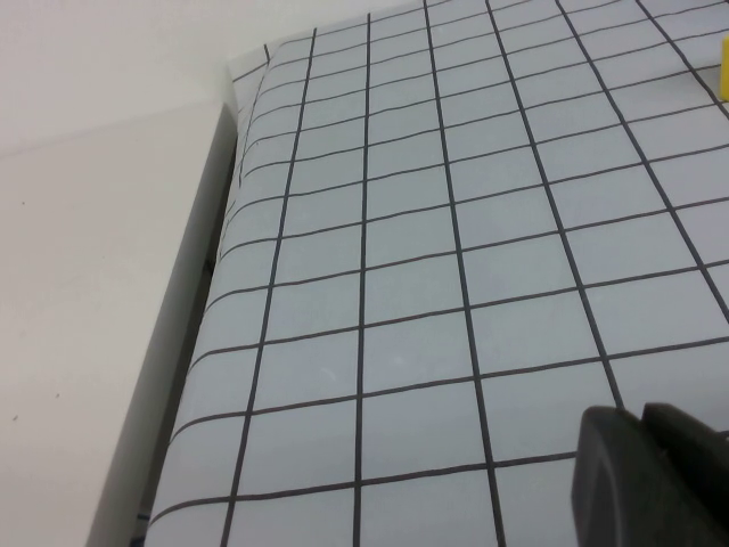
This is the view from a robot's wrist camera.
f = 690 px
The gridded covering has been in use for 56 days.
Query: how far is it the spot at 112,411 to the point at 399,296
Report lengths in millimetres. Answer in a sentence.
Result: A straight line from the spot at 112,411 to the point at 399,296 would be 167mm long.
Query: What is the range offset of the spot at 157,441 behind the spot at 563,313 (millimetres)? Answer in a sentence.
Result: In this image, the spot at 157,441 is behind the spot at 563,313 by roughly 94mm.
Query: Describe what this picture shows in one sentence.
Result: A white surface with a grid of black lines stretches away beside a plain off-white surface on the left, with a dark gripper part at the bottom right and a bit of something yellow at the right edge.
Query: The spot at 112,411: how much farther than the spot at 228,385 (millimetres)? Answer in a sentence.
Result: The difference in camera distance, the spot at 112,411 minus the spot at 228,385, is 62mm.
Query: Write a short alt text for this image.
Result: A white surface with a black grid pattern, seen from a robot gripper's camera.
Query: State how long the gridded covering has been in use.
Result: The gridded covering has been in use for 56 days.
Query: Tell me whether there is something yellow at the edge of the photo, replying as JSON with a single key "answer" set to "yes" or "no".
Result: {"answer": "yes"}
